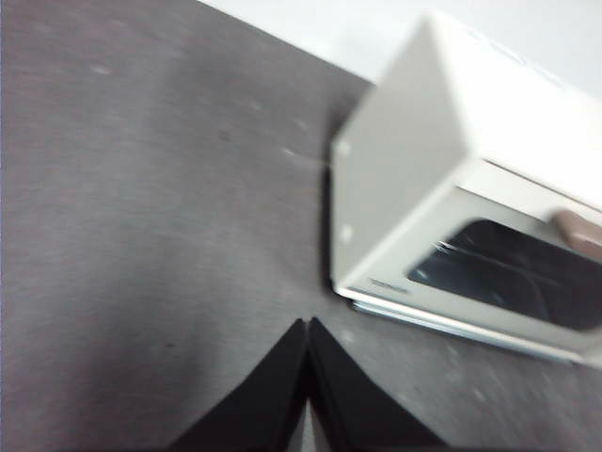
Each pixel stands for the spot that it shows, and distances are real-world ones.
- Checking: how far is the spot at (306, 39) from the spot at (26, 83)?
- 16.1 inches
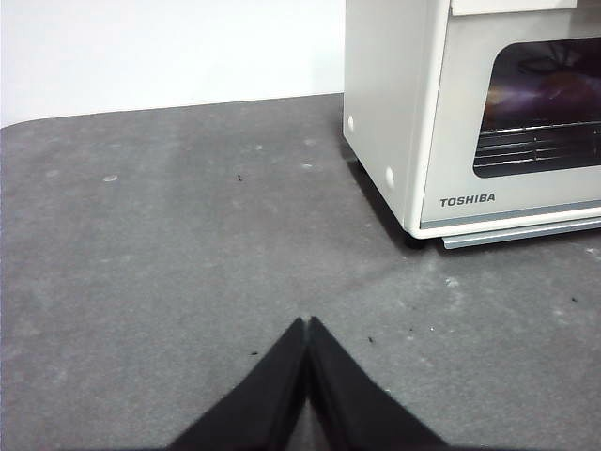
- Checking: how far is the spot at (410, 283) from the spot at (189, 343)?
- 6.3 inches
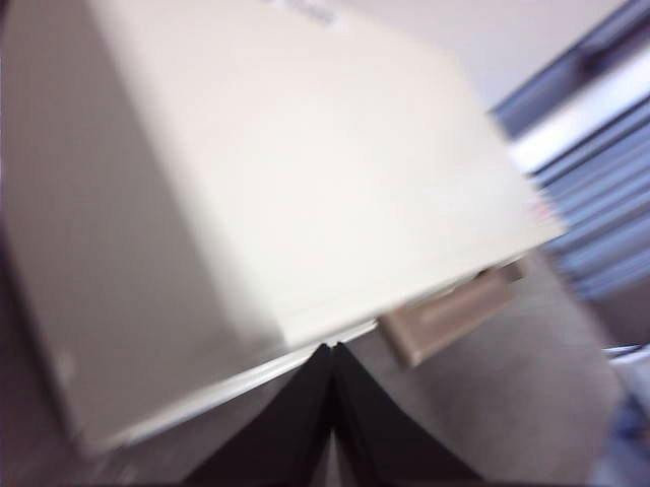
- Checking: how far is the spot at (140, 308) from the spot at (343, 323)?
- 3.0 inches
